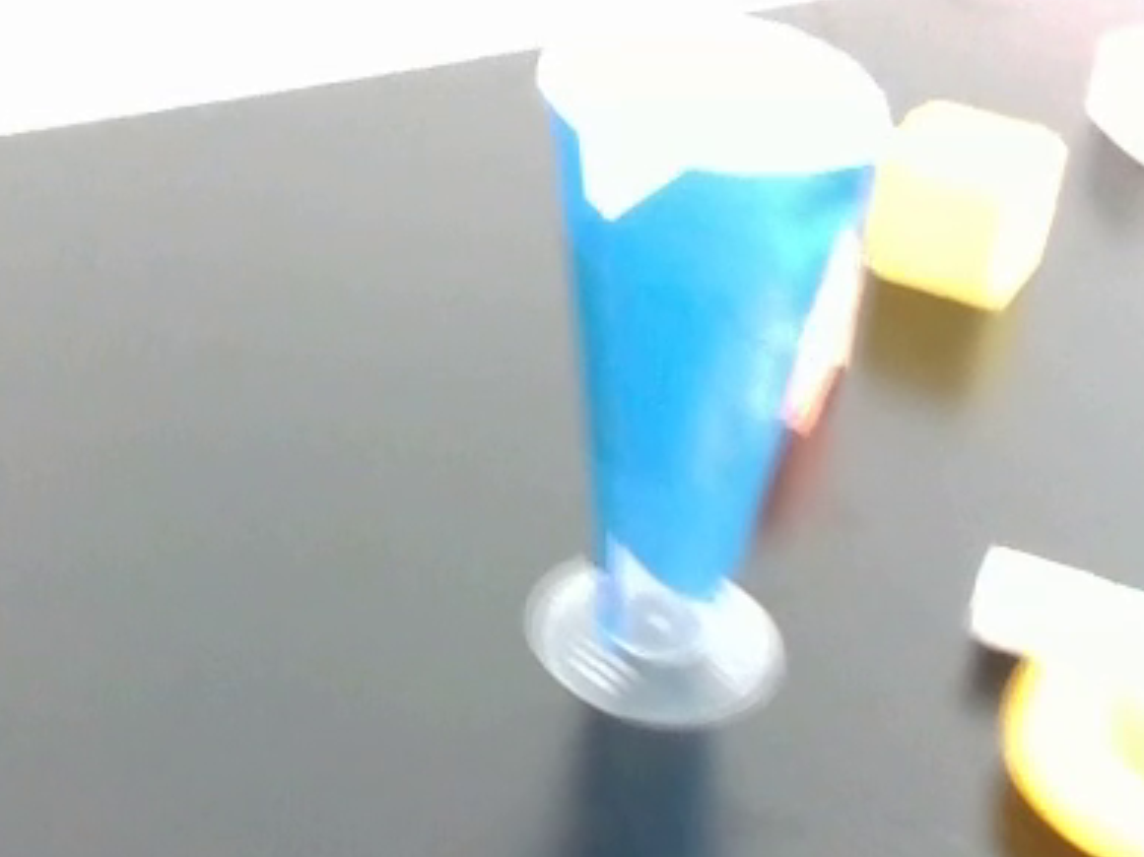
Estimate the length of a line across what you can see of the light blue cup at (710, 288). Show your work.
Actual span ≈ 14.0 cm
Edge pixels: (701, 723), (716, 26)
Span in the image = √((716 − 701)² + (723 − 26)²) = 697 px
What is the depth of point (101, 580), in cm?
41.1
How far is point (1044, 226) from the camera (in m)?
0.55
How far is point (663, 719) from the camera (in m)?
0.38
